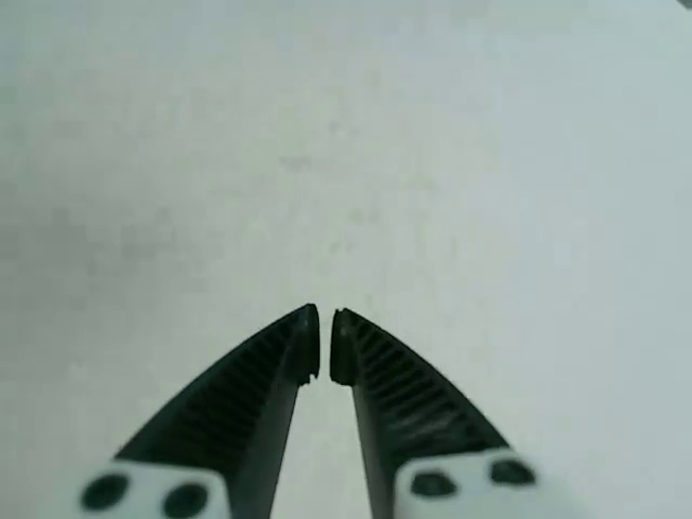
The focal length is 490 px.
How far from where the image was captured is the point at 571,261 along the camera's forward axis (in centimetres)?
30.2

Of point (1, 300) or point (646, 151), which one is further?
point (646, 151)

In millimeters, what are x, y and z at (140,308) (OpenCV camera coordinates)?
(-103, 23, 232)

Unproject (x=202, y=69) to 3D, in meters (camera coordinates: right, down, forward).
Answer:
(-0.087, -0.106, 0.274)

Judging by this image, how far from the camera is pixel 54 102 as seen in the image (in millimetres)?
248

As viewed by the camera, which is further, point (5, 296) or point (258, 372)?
point (5, 296)

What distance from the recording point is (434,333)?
26.6cm

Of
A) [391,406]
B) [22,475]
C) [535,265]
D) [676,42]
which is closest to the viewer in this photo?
[391,406]

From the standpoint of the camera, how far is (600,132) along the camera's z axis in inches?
13.31

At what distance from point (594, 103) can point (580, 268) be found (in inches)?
4.96

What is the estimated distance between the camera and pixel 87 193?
0.240 meters

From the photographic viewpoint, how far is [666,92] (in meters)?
0.367

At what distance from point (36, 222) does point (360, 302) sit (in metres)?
0.161

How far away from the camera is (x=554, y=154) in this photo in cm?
32.3

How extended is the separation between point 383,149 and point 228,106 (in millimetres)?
91

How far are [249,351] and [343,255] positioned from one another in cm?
15.4

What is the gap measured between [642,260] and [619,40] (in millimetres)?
173

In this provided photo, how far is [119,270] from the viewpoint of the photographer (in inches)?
9.23

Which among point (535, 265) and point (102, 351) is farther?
point (535, 265)

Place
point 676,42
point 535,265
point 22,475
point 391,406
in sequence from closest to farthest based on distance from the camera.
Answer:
1. point 391,406
2. point 22,475
3. point 535,265
4. point 676,42

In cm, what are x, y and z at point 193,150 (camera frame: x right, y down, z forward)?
(-8.8, -5.8, 26.0)

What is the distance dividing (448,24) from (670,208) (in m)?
0.197

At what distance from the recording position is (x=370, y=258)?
0.882 ft
